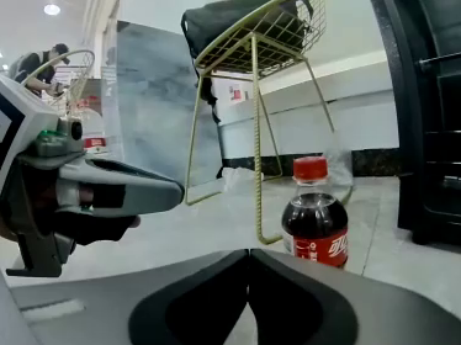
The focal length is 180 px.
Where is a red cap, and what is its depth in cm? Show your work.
Position in the image: (310, 168)
Edge pixels: (293, 168), (327, 168)
Apparent size = 327 - 293 = 34 px
True size ≈ 2.8 cm
Distance from the camera = focal length * true size / apparent size = 180 * 2.8 / 34 = 14.8 cm
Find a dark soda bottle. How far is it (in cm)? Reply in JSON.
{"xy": [316, 218], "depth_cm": 13.8}
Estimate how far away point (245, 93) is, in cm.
98.5
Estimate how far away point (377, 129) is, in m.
0.541
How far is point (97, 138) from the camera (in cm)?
95.9
